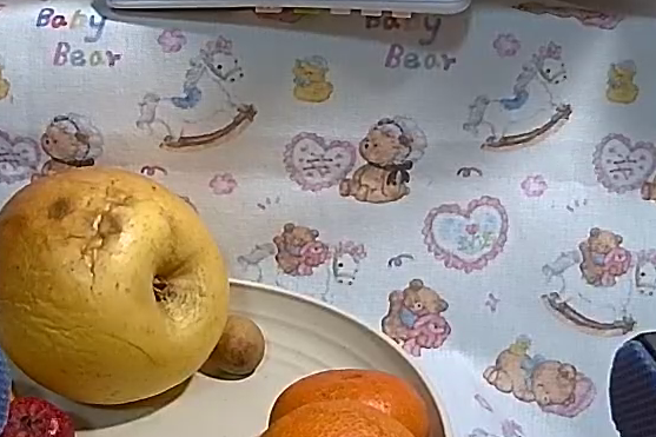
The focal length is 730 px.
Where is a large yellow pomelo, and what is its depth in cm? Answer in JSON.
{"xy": [106, 280], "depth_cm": 21.9}
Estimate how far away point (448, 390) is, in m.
0.28
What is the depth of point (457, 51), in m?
0.28
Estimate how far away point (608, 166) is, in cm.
28.9
